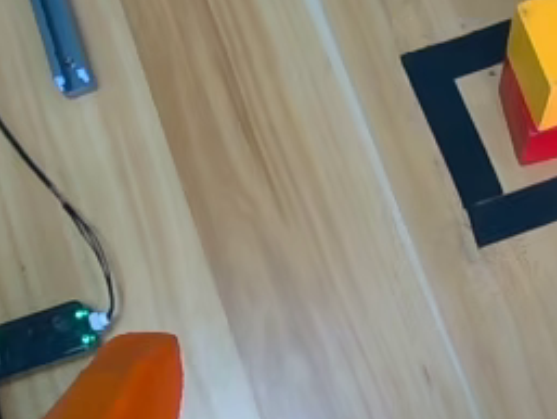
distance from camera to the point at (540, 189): 387 mm
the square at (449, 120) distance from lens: 403 mm
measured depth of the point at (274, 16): 432 mm
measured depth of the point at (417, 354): 373 mm
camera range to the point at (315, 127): 412 mm
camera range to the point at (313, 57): 423 mm
